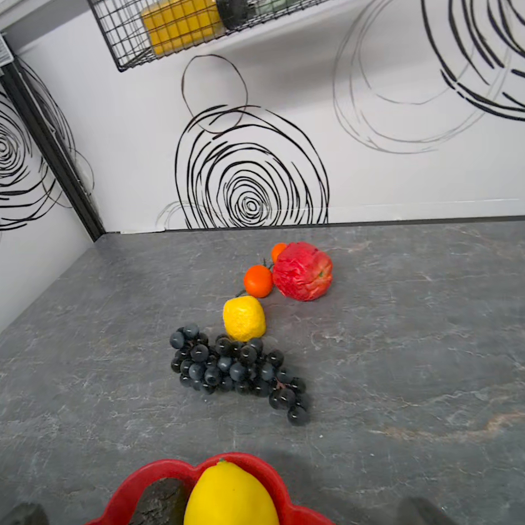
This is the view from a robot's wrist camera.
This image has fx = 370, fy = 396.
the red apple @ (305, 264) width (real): 7.4 centimetres
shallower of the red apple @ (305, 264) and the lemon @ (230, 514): The lemon
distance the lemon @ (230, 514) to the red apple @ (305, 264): 28.8 centimetres
